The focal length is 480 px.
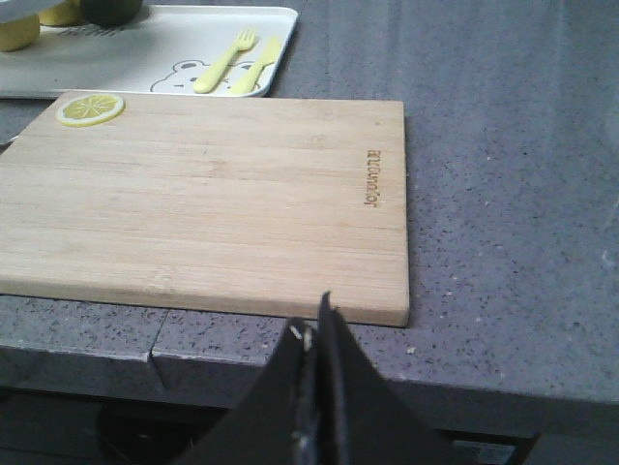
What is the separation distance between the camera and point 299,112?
42.5 centimetres

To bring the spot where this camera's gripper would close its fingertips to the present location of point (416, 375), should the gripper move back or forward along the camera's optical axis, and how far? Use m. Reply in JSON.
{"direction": "forward", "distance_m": 0.130}

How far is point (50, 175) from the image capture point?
0.36 metres

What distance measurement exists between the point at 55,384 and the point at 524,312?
277 millimetres

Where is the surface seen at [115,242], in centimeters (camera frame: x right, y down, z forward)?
(-12.2, 1.4, 30.7)

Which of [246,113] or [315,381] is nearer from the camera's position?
[315,381]

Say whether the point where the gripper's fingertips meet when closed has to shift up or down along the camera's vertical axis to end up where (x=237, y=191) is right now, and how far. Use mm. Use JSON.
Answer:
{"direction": "up", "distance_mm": 54}

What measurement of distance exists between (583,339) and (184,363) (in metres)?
0.22

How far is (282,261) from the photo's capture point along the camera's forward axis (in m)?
0.29

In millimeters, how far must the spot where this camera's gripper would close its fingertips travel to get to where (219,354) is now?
158

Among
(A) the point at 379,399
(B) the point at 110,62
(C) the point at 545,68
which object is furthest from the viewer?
(B) the point at 110,62

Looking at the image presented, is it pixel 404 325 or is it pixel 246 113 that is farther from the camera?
pixel 246 113

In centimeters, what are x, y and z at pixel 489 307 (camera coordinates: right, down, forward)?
(10.6, 5.0, 27.8)

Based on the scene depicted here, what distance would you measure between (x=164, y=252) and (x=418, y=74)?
35.3 centimetres

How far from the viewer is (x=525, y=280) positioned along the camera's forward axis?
0.959 feet

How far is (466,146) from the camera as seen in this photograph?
1.337 feet

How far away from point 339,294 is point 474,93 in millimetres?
308

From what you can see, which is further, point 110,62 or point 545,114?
point 110,62

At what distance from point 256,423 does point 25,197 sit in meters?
0.34

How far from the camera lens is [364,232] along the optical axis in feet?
1.00

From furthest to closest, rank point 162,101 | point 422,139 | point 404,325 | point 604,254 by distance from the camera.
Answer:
1. point 162,101
2. point 422,139
3. point 604,254
4. point 404,325

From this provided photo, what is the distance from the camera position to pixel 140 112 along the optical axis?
435 millimetres

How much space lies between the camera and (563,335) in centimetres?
26.2

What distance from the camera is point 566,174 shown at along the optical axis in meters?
0.37

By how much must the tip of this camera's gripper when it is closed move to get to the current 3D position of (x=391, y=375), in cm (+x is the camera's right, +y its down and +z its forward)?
(4.1, 4.8, 13.1)

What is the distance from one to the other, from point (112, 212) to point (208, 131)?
11.7 centimetres

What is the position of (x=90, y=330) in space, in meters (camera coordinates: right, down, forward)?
(-0.124, 0.063, 0.275)
